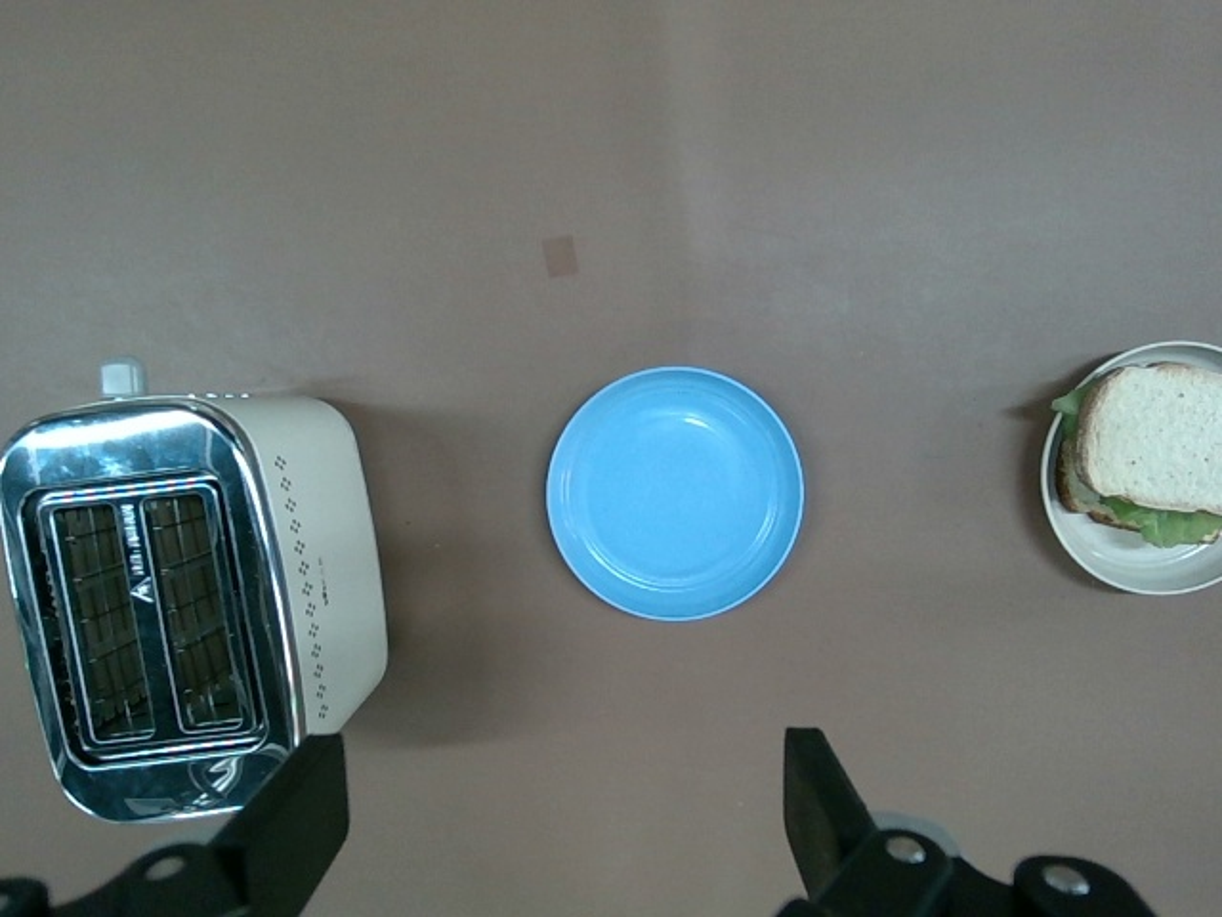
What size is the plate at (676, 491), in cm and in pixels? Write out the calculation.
Physical size ~ 19.9 cm
Edge pixels: (547, 493), (802, 493)
Size in pixels = 802 - 547 = 255 px
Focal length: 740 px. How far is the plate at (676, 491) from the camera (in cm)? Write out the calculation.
Distance from the camera = focal length * physical size / size in pixels = 740 * 19.9 / 255 = 57.7 cm
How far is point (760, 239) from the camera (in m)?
0.58
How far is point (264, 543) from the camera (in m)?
0.42
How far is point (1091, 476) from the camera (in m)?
0.53
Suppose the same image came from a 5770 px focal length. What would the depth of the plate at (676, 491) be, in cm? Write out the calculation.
Distance from the camera = focal length * physical size / size in pixels = 5770 * 19.9 / 255 = 450.3 cm
